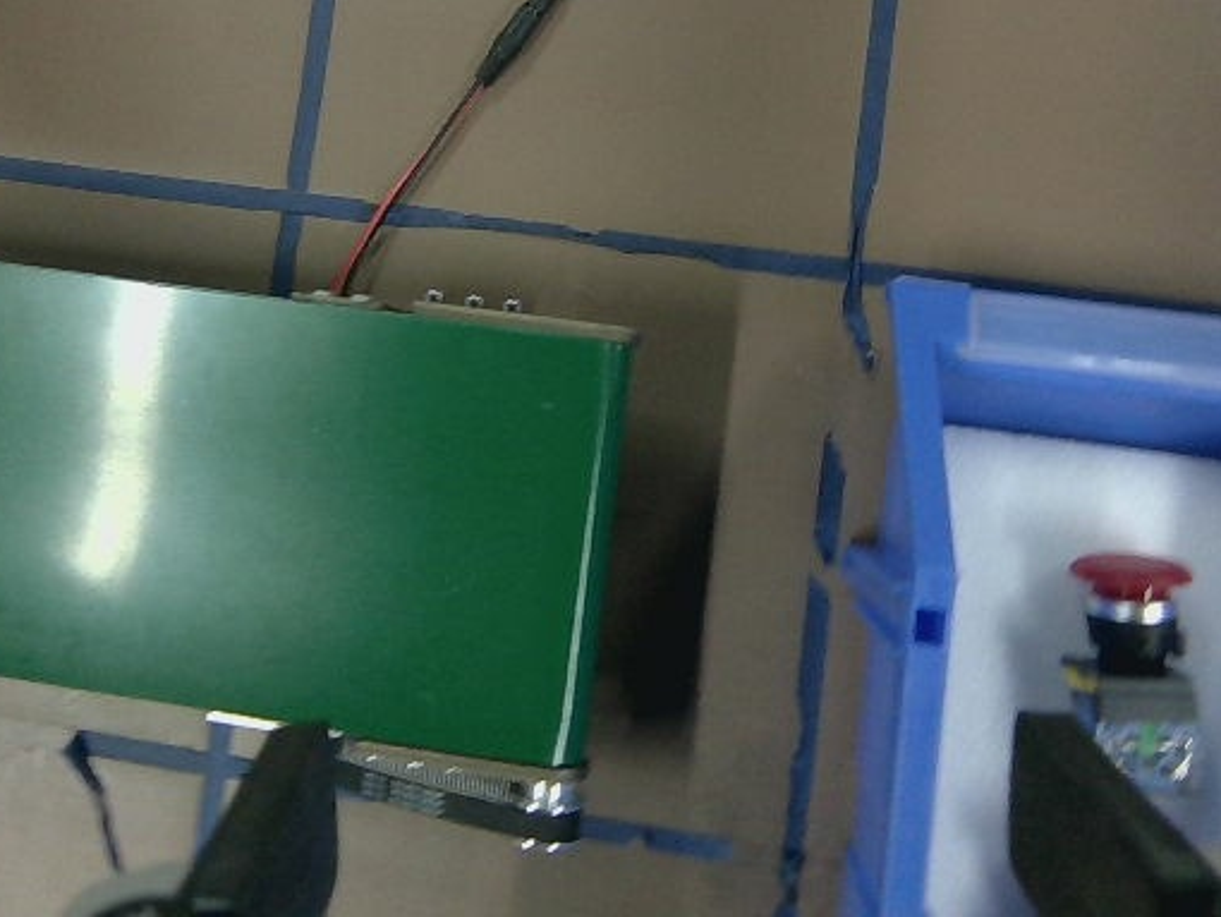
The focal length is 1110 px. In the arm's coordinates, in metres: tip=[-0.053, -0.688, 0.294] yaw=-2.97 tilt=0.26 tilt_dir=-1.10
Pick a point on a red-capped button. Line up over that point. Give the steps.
Red-capped button: at (1119, 575)
Where the gripper would land: (676, 579)
Gap right in the image: about 0.151 m
Gap up in the image: about 0.003 m
Image right, in the arm's axes = (cos(yaw), sin(yaw)) = (cos(-2.97), sin(-2.97)) = (-0.985, -0.171)
Image up, in the arm's axes = (-sin(yaw), cos(yaw)) = (0.171, -0.985)
Move = gap right * image right + gap up * image up = 0.151 * (-0.985, -0.171) + 0.003 * (0.171, -0.985) = (-0.148, -0.029) m
Goal = tip + move = (-0.053, -0.688) + (-0.148, -0.029) = (-0.201, -0.717) m
Distance to move = sqrt((-0.148)^2 + (-0.029)^2) = 0.151 m
Lined up before moving (within 0.02 m)? 0.151 >= 0.02, so no
